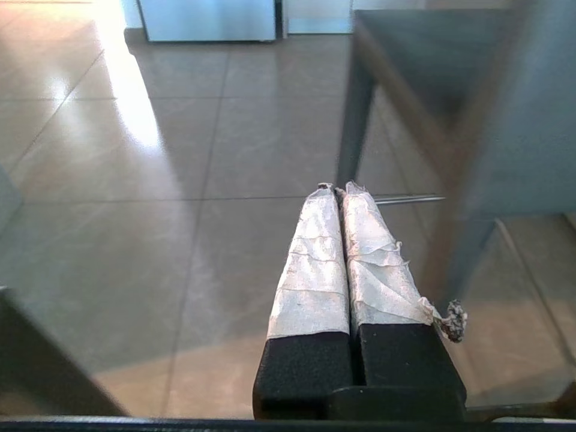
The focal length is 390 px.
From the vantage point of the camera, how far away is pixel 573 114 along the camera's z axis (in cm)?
24.5

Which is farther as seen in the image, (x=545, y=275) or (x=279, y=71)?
(x=279, y=71)

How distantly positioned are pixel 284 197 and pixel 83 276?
541 mm

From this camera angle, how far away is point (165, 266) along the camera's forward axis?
3.065 feet

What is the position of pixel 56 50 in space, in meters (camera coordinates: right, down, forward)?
(-1.066, -0.761, 1.814)

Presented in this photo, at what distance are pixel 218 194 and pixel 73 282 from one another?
16.74 inches

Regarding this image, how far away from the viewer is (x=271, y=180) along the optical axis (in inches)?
45.96

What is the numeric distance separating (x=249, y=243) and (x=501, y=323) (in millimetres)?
610

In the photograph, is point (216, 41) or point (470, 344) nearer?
point (470, 344)

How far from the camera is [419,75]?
1.382 feet

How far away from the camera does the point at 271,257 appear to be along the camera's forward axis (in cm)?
95.9

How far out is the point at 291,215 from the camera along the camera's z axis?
1.065 m

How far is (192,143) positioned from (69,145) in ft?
1.287

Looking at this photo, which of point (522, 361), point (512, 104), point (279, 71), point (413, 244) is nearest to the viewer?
point (512, 104)

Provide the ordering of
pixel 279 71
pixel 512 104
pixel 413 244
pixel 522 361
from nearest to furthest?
pixel 512 104 < pixel 522 361 < pixel 413 244 < pixel 279 71

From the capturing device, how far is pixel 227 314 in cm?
84.5

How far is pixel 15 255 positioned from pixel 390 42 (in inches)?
38.15

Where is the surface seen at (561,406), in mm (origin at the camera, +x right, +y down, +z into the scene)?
(496, 346, 673)

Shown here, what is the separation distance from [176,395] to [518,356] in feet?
2.244

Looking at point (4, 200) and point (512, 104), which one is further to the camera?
point (4, 200)

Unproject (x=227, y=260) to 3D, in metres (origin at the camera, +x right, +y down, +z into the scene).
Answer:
(-0.146, 0.107, 0.952)

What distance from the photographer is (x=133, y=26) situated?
186.2 cm

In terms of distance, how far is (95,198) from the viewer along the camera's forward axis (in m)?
1.096
